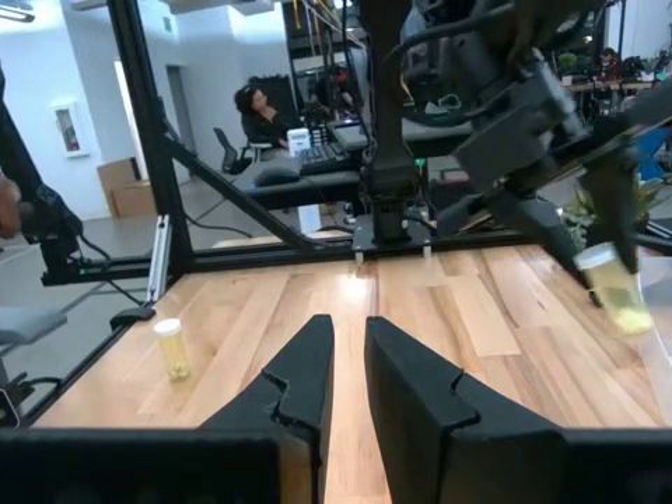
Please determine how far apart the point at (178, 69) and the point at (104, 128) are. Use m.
About 0.98 metres
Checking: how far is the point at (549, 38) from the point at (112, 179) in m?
About 4.92 metres
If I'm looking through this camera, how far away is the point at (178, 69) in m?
About 4.64 metres
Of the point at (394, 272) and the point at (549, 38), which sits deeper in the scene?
The point at (394, 272)
